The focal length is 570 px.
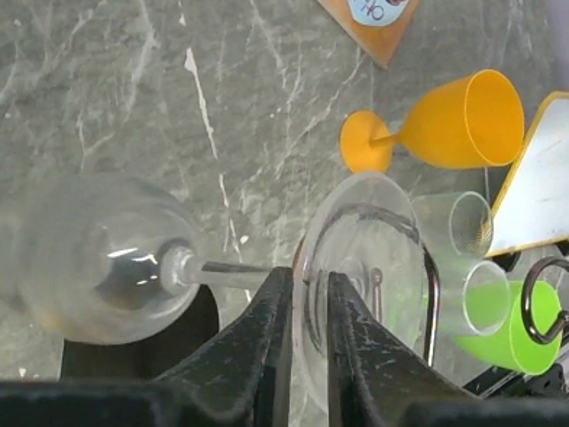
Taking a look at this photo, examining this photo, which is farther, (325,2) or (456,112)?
(325,2)

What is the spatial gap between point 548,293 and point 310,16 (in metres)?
0.355

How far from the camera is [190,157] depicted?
0.495 metres

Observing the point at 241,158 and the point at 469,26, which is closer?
the point at 241,158

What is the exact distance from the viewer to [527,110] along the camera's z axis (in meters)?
0.785

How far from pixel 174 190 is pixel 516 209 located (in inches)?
15.77

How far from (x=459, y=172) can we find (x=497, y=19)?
23.4 centimetres

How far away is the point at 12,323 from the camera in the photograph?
41.3 centimetres

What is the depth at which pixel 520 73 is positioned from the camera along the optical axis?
77.9cm

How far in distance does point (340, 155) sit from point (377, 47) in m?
0.135

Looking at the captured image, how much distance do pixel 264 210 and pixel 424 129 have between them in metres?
0.164

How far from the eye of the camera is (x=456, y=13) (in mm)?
706

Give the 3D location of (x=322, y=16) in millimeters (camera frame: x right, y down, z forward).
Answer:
(39, -204, 582)

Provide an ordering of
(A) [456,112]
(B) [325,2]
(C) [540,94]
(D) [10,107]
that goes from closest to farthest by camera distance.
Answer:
1. (D) [10,107]
2. (A) [456,112]
3. (B) [325,2]
4. (C) [540,94]

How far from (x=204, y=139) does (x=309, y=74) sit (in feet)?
0.454

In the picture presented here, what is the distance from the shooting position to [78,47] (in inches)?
17.59

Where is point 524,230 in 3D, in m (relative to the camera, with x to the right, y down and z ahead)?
(0.301, 0.022, 0.692)

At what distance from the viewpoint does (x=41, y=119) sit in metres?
0.429

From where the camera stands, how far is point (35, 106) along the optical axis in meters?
0.427

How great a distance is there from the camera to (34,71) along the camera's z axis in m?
0.428

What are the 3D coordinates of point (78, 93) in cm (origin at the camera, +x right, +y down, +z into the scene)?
(-15.9, -9.3, 44.5)

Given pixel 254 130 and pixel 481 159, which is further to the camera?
pixel 254 130

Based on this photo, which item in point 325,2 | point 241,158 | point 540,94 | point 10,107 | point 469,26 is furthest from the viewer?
point 540,94
